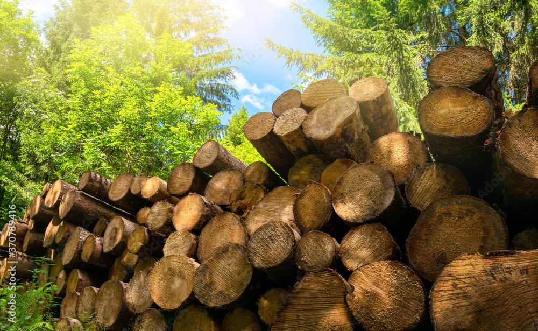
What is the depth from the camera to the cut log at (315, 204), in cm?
200.4
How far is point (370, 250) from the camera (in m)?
1.669
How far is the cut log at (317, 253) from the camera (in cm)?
178.5
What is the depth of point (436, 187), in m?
1.772
